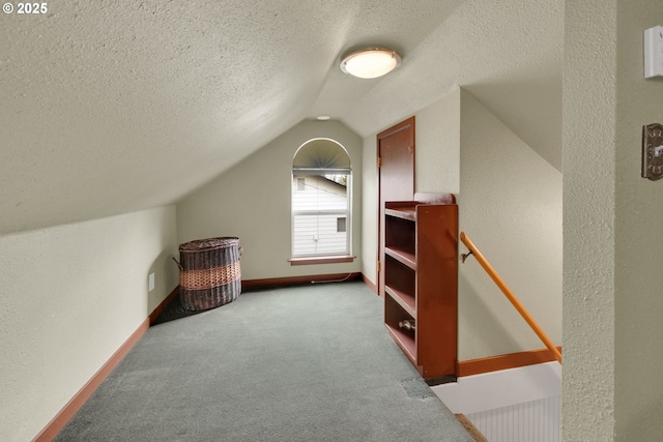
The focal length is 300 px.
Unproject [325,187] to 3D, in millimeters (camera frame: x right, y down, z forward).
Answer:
(-70, -409, 3652)

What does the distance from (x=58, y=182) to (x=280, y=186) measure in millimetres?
2515

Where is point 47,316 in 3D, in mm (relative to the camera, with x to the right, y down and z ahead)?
(-1231, 413, 1282)

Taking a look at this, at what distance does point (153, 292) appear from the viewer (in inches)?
98.5

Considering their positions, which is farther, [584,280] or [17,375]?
[17,375]

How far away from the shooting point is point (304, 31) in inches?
44.6

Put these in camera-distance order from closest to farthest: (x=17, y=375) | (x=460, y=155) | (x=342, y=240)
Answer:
(x=17, y=375) < (x=460, y=155) < (x=342, y=240)

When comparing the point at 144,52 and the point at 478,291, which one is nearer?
the point at 144,52

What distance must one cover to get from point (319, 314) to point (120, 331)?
4.79ft

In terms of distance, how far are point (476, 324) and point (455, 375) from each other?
0.33m

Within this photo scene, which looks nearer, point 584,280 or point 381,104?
point 584,280

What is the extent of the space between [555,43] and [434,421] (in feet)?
5.69

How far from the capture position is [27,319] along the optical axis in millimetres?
1180

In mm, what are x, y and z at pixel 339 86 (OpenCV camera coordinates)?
(61, -1049, 2307)

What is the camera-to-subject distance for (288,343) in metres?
2.14

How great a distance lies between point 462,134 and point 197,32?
1.47 m

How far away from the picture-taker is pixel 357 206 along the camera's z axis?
3648mm

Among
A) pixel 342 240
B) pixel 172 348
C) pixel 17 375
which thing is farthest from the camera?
pixel 342 240

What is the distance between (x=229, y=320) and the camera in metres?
2.53

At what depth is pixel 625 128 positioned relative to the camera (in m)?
0.62

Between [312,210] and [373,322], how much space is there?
161cm

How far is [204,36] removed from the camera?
2.52 ft

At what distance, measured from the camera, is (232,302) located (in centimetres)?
293
